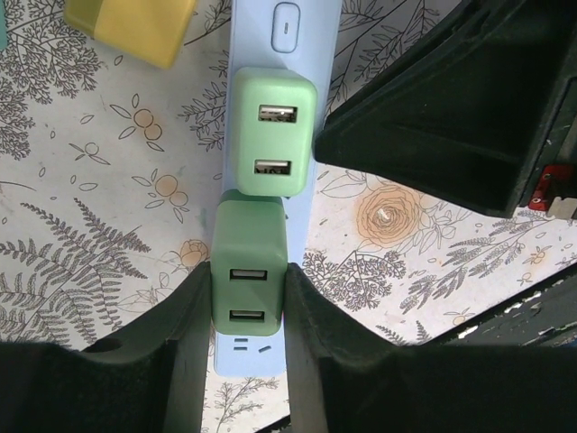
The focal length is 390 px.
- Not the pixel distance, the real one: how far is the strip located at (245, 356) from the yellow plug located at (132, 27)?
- 7.1 inches
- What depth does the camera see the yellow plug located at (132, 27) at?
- 5.8 inches
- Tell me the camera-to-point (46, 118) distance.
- 7.1 inches
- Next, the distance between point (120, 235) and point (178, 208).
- 1.5 inches
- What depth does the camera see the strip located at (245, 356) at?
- 8.9 inches
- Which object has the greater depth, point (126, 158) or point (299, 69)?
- Point (126, 158)
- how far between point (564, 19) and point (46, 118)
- 8.0 inches
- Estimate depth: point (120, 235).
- 8.3 inches
